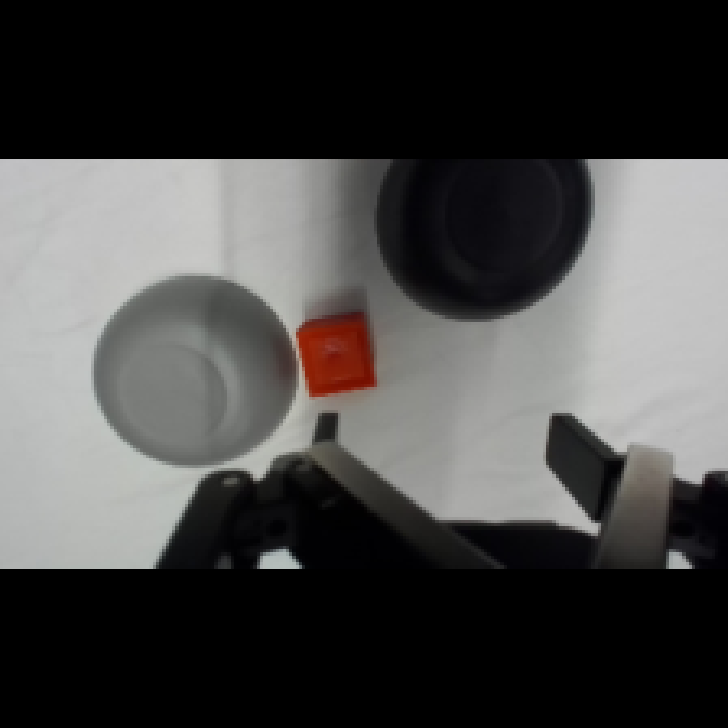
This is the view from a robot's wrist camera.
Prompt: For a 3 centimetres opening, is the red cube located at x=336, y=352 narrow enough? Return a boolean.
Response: False

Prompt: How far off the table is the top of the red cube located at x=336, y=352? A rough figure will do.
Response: 5 centimetres

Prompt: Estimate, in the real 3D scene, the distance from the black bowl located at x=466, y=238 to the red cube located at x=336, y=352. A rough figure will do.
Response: 13 centimetres

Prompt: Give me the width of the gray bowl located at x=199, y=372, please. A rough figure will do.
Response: 15 centimetres

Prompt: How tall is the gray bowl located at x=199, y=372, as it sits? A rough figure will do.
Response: 7 centimetres

